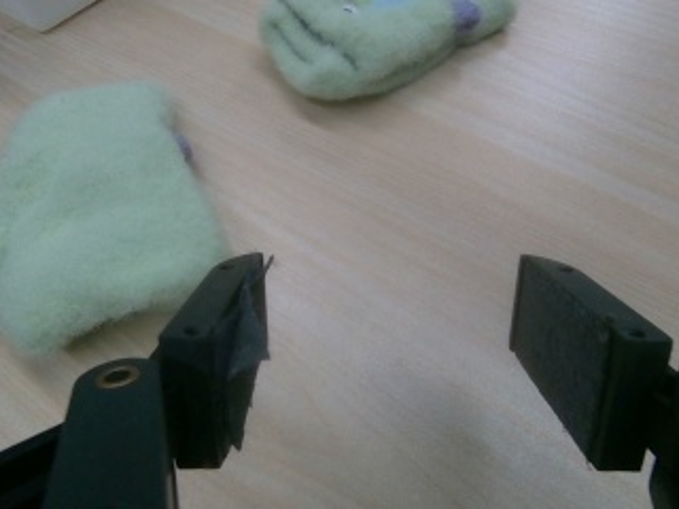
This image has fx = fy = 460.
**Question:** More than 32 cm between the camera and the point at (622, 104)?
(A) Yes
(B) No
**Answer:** B

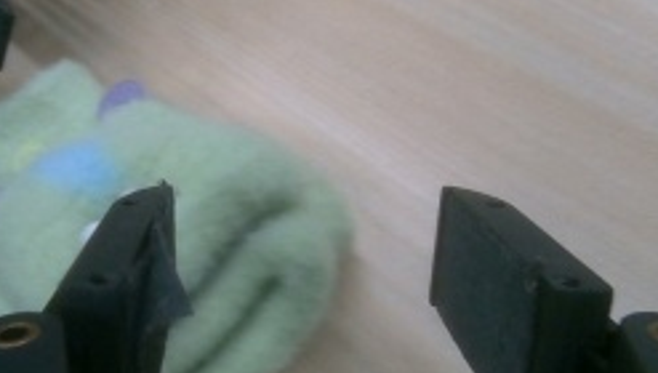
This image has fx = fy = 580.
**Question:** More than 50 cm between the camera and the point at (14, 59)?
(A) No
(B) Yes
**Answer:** A

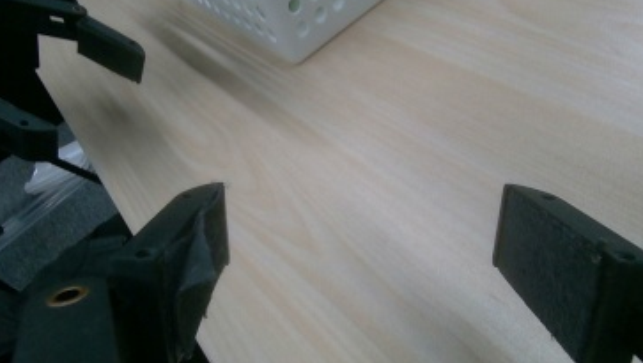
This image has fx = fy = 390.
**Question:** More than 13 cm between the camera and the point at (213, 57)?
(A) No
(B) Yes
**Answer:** B

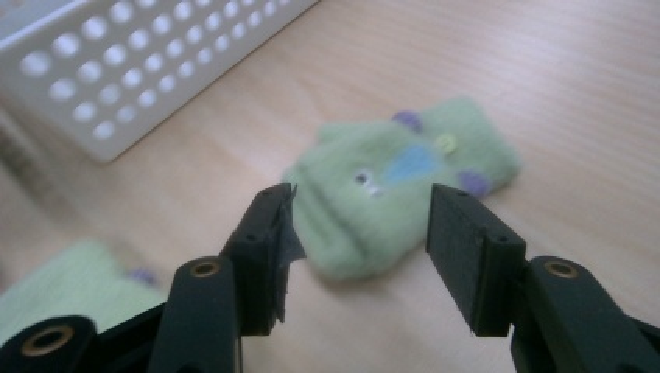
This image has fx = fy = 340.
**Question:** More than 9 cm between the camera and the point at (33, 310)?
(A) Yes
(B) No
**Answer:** A

